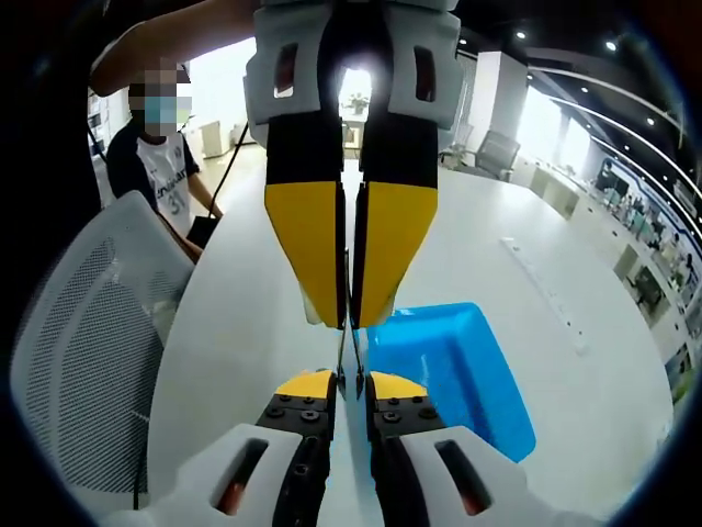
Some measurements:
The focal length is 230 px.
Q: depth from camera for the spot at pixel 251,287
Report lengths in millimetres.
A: About 278 millimetres.
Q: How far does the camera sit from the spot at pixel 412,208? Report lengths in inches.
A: The camera is 2.5 inches from the spot at pixel 412,208.
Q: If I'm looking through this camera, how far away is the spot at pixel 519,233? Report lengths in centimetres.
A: 46.1 centimetres or so.
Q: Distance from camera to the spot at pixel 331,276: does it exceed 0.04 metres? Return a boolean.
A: true
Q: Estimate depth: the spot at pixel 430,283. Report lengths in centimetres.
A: It's about 30.9 centimetres away.
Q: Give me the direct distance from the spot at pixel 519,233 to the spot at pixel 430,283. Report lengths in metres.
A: I get 0.355 metres.
